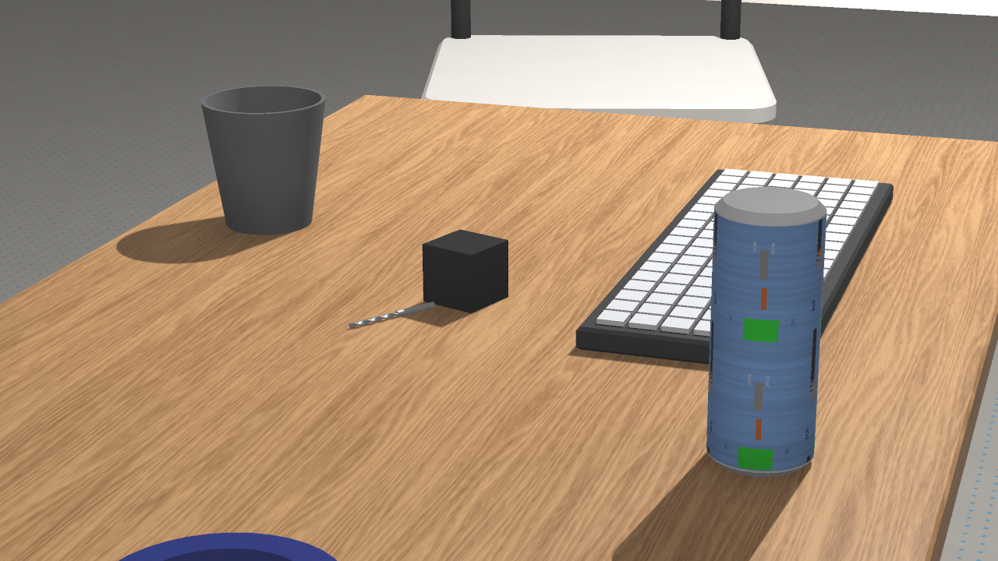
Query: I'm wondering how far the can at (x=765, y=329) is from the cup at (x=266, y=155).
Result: 48.5 cm
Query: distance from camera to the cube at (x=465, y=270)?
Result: 115.0 cm
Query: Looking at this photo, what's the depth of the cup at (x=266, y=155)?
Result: 128.3 cm
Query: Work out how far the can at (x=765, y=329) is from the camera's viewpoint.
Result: 90.3 cm
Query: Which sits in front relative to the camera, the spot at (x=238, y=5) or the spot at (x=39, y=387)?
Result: the spot at (x=39, y=387)
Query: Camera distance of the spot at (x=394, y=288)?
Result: 120.2 cm
